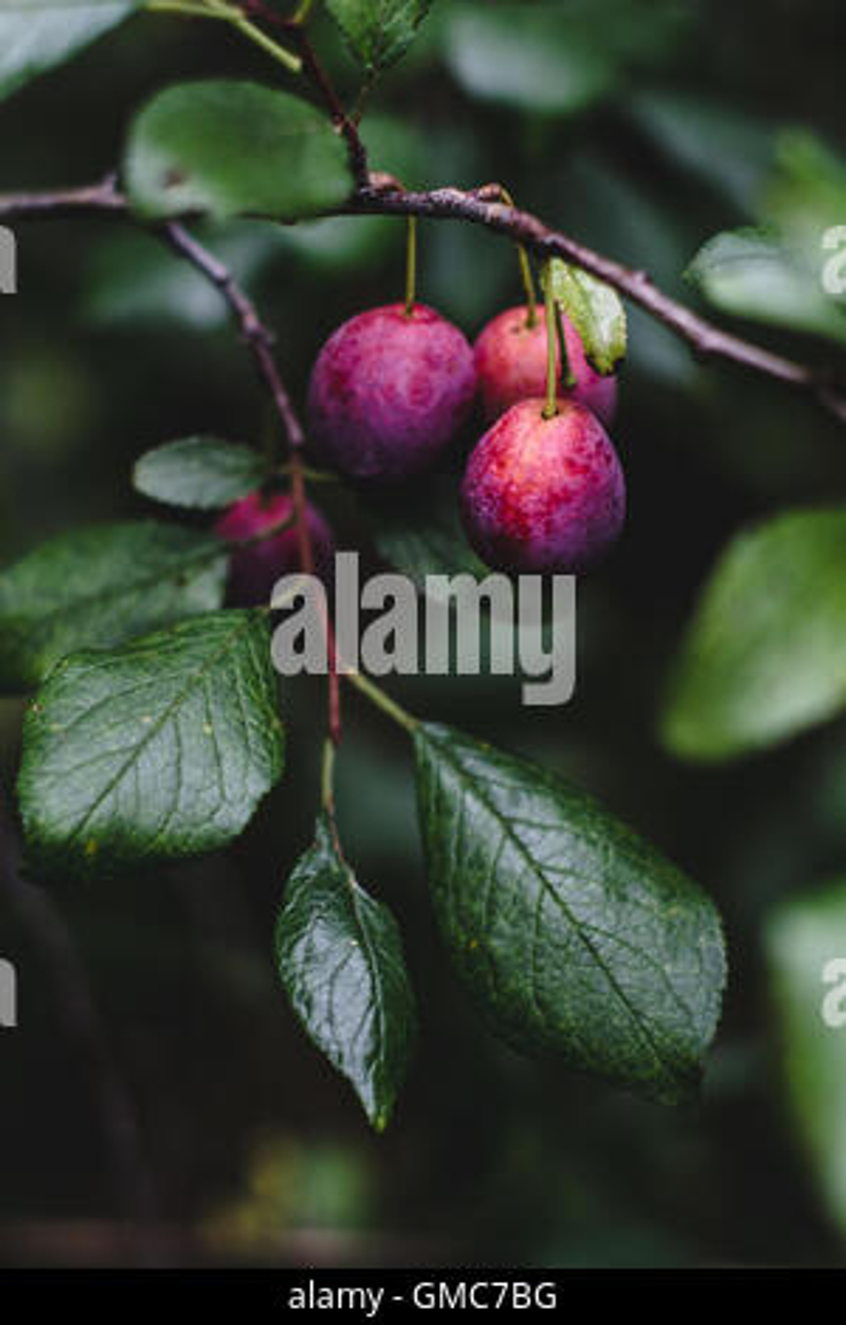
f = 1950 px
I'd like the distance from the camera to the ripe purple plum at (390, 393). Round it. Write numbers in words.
twelve inches

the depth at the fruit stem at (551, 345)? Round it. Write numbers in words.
eleven inches

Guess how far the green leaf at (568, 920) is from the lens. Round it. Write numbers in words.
twelve inches

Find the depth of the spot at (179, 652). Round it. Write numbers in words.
twelve inches

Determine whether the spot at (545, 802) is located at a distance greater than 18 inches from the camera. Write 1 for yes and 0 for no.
0

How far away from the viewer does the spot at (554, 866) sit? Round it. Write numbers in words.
twelve inches

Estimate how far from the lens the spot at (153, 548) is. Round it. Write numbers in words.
fourteen inches

